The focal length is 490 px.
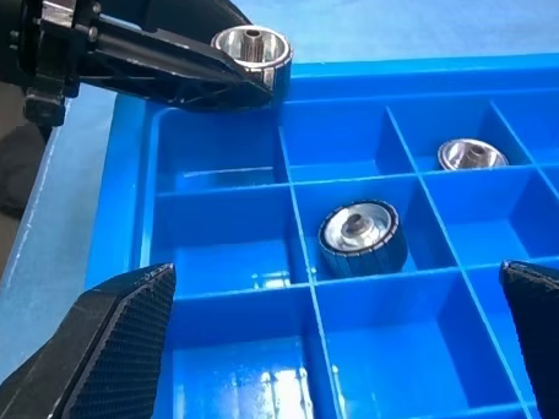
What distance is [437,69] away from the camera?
233 millimetres

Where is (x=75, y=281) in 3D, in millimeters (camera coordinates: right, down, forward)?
(-93, 33, 221)

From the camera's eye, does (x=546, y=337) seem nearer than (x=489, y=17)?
Yes

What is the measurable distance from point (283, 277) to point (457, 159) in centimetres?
10.1

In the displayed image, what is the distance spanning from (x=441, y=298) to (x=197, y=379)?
99 millimetres

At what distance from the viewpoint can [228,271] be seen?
0.706ft

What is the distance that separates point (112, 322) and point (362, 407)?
5.09 inches

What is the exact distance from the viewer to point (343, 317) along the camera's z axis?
18.9 centimetres

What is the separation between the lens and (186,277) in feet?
0.70

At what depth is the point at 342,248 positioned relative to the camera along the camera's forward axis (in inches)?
7.84

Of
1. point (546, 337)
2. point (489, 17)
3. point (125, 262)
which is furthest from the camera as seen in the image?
point (489, 17)

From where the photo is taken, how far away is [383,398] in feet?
0.58

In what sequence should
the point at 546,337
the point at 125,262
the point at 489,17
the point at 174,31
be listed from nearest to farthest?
the point at 546,337, the point at 125,262, the point at 174,31, the point at 489,17

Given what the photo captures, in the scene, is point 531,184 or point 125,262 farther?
point 531,184

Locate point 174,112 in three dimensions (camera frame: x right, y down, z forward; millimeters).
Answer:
(-48, -44, 224)

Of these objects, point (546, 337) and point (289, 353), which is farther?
point (289, 353)

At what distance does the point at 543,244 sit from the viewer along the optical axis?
21.3cm

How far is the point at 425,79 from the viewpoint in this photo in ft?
0.77

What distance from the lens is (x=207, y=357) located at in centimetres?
18.9

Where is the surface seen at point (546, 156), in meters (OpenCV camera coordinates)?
(0.146, -0.029, 0.264)

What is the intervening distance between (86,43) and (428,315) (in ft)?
0.53

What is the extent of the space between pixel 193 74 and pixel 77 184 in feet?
0.40

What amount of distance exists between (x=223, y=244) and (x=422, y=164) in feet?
0.38
